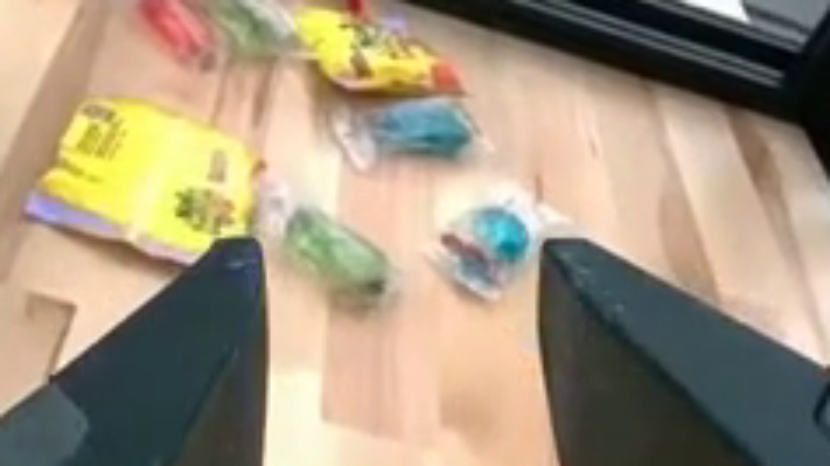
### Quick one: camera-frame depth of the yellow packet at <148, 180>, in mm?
Roughly 432 mm.

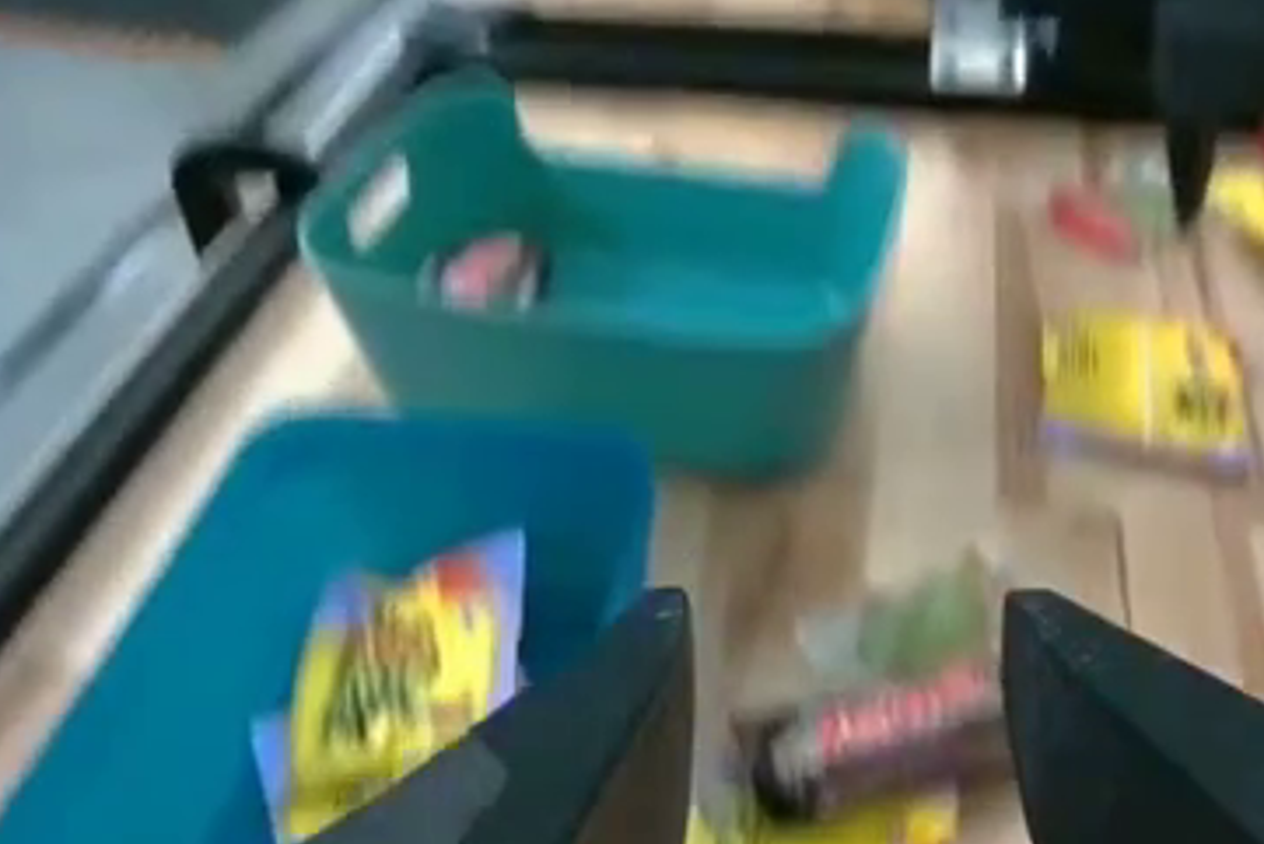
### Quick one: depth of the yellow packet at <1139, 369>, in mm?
Roughly 446 mm.

